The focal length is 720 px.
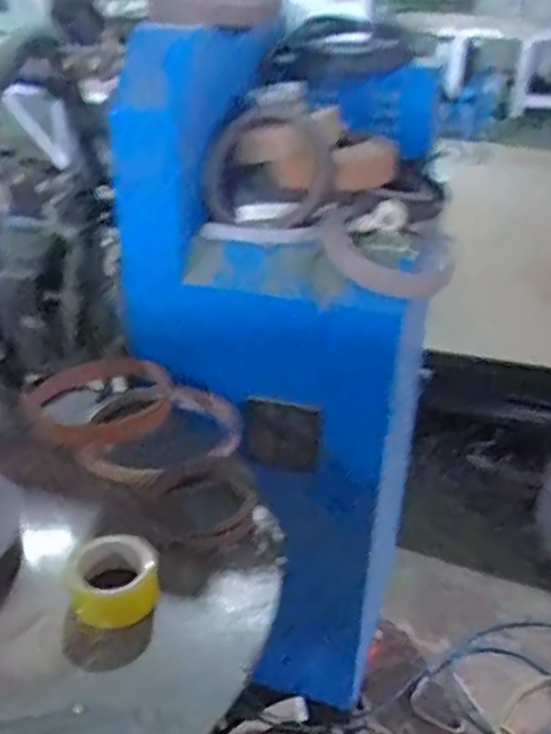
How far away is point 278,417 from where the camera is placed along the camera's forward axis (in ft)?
4.406

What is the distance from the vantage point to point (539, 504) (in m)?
2.399

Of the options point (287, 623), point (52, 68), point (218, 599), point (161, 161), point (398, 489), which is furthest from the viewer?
point (398, 489)

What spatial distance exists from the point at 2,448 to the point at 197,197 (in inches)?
18.64

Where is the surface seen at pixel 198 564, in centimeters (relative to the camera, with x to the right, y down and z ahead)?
(-9.3, 24.0, 86.1)

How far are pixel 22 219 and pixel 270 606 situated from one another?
3.253ft

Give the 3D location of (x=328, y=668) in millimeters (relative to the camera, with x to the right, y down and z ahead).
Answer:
(122, 690, 1611)

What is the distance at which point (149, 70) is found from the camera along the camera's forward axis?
107.7 centimetres

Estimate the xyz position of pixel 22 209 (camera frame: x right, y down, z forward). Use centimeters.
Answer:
(-49.9, -30.8, 143.7)

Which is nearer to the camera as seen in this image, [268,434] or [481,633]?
[268,434]

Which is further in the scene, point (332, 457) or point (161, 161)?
point (332, 457)

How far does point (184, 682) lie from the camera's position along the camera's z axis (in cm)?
71.1

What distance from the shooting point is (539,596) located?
82.23 inches

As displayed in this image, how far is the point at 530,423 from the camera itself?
2276 millimetres

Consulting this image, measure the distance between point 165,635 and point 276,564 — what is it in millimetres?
176

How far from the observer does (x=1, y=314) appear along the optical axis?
62.81 inches

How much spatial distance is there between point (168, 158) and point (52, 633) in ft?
2.293

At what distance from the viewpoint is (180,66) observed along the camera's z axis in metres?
1.134

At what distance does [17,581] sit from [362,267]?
0.690m

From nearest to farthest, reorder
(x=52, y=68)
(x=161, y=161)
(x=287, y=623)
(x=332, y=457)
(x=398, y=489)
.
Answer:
1. (x=161, y=161)
2. (x=52, y=68)
3. (x=332, y=457)
4. (x=287, y=623)
5. (x=398, y=489)

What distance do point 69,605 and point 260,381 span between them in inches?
24.60

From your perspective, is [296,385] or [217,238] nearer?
[217,238]

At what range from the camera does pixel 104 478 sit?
40.10 inches
